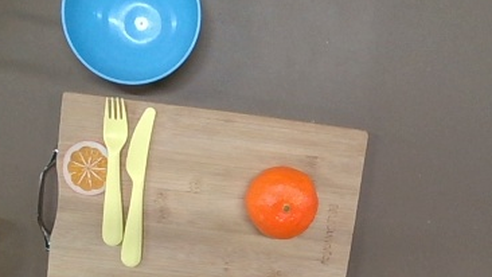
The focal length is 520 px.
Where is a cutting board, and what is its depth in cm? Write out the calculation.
Location: (209, 270)
Edges: (58, 199), (351, 233)
Span in the image = √((351 − 58)² + (233 − 199)²) = 295 px
Physical span ≈ 32.3 cm
Distance = focal length × physical span ÷ span in the image = 520 × 32.3 ÷ 295 = 56.9 cm
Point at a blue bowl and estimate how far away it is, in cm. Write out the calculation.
Location: (131, 6)
Edges: (62, 13), (200, 13)
Span in the image = 200 − 62 = 138 px
Physical span ≈ 13.5 cm
Distance = focal length × physical span ÷ span in the image = 520 × 13.5 ÷ 138 = 50.9 cm
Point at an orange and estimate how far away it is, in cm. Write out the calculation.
Location: (280, 194)
Edges: (246, 203), (317, 203)
Span in the image = 317 − 246 = 71 px
Physical span ≈ 7.2 cm
Distance = focal length × physical span ÷ span in the image = 520 × 7.2 ÷ 71 = 52.7 cm
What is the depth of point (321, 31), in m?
0.565
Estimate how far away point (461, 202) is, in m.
0.592
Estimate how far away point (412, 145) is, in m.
0.583
